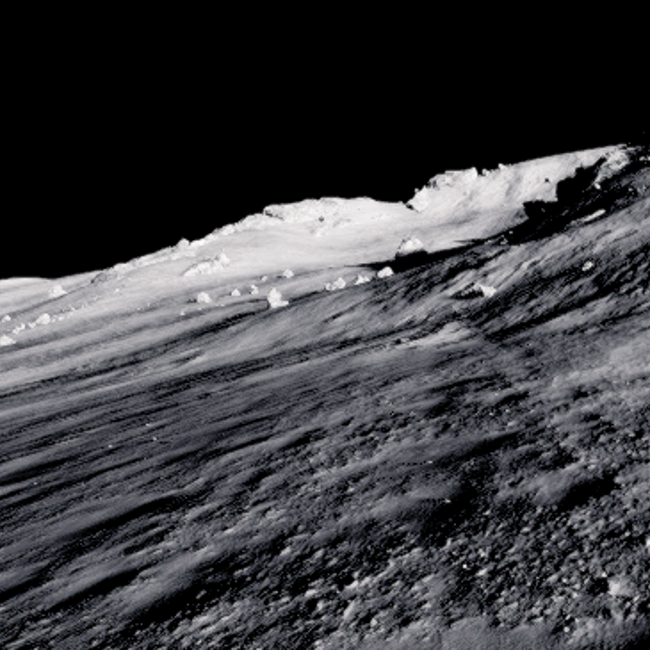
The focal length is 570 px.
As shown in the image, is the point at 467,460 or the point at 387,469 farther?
the point at 387,469

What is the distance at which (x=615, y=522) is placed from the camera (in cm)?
380

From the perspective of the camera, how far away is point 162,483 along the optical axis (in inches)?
323

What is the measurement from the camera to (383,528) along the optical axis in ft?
15.9

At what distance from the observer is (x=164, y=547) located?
5.82 m

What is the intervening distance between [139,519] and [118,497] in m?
1.31

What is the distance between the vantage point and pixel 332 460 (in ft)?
24.0

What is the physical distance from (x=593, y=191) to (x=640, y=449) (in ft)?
163

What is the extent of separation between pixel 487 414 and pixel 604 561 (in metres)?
4.62

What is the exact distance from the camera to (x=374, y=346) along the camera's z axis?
20163mm

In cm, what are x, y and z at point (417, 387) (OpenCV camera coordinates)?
(183, 120, 1086)

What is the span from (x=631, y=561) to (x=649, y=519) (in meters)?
0.60

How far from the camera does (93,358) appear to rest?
46786 millimetres

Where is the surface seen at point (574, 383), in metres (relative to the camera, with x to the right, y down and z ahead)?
(4.00, 0.95, 8.62)

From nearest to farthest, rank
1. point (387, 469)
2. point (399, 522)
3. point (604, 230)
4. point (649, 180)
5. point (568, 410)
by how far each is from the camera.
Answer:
point (399, 522)
point (387, 469)
point (568, 410)
point (604, 230)
point (649, 180)

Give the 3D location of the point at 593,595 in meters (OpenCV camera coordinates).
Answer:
(1.52, 1.53, 3.06)

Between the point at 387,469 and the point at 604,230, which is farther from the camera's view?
the point at 604,230

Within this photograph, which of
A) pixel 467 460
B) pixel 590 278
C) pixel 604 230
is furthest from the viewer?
pixel 604 230

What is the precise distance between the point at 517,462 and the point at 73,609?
4.00m

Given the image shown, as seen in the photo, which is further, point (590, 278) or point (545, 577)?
point (590, 278)

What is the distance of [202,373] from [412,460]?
1985 centimetres

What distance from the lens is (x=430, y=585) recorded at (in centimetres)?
370

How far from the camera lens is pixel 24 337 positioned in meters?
85.5
